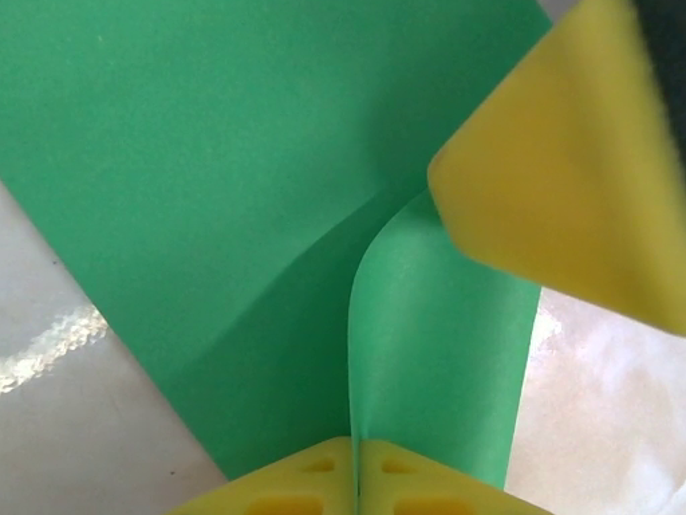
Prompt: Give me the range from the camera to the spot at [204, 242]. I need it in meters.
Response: About 0.087 m.

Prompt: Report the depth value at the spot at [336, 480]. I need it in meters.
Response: About 0.075 m.

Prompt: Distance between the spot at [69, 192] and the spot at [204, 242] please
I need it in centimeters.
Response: About 2.1 cm.

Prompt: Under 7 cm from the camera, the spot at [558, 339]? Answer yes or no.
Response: No.

